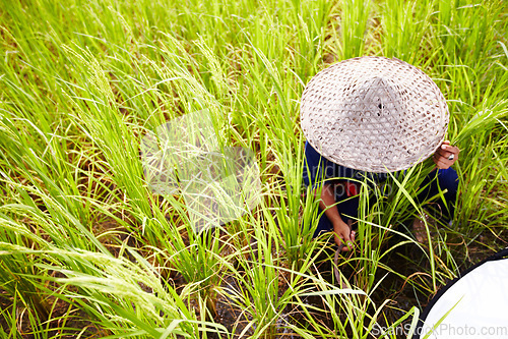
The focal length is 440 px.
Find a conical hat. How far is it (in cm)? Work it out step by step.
Location: (374, 114)
Opposite edges: (300, 108), (448, 120)
Apparent size = √((448 − 300)² + (120 − 108)²) = 148 px
Real size ≈ 45.0 cm
Depth = focal length × real size / apparent size = 440 × 45.0 / 148 = 133.8 cm
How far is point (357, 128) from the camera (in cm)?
130.4
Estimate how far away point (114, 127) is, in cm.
147.4
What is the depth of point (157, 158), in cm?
171.0
